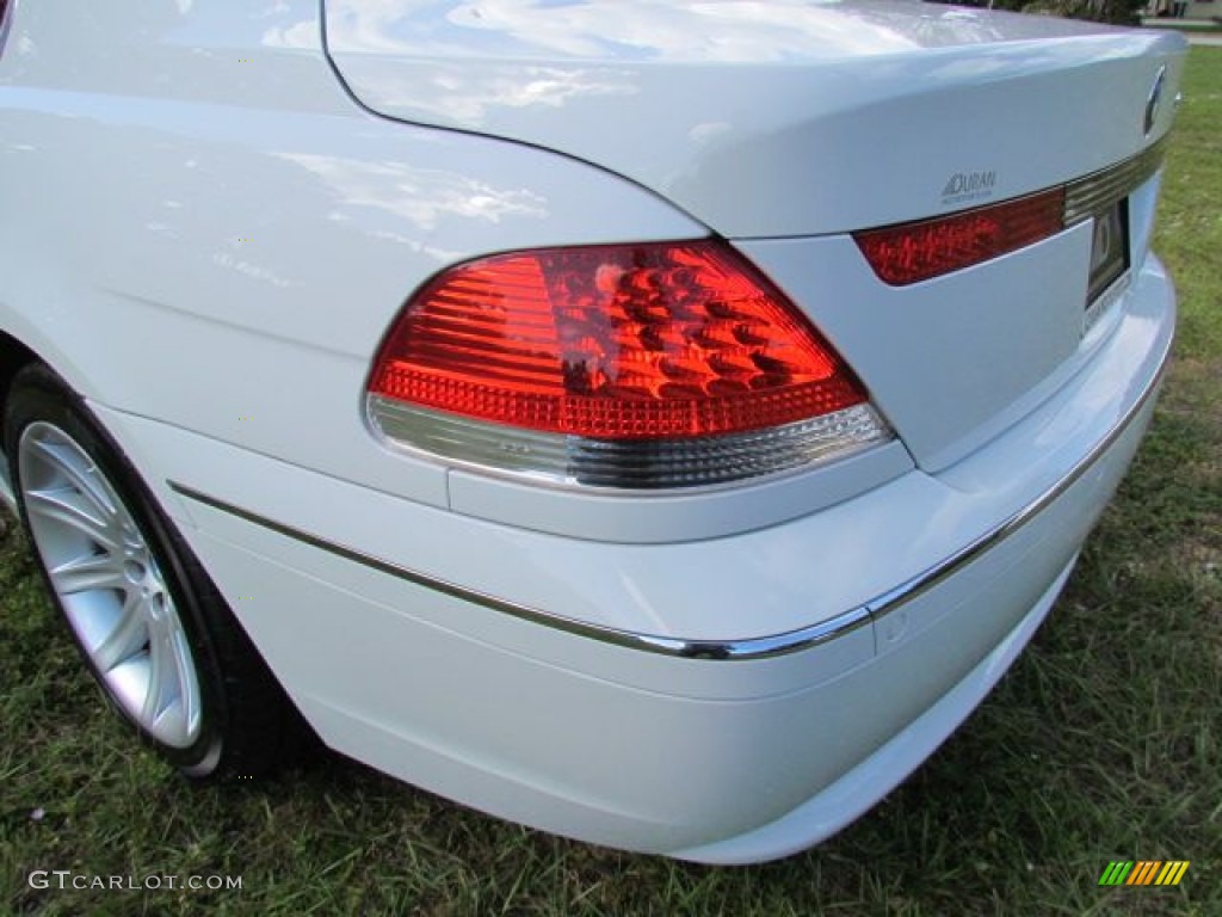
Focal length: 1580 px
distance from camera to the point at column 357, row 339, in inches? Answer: 67.3 inches
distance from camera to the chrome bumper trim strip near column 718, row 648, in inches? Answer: 63.5 inches
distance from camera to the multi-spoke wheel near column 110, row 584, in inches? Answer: 95.9 inches
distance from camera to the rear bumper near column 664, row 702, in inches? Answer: 64.9 inches
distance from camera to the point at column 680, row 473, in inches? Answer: 65.3 inches
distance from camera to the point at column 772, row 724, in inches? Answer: 65.4 inches
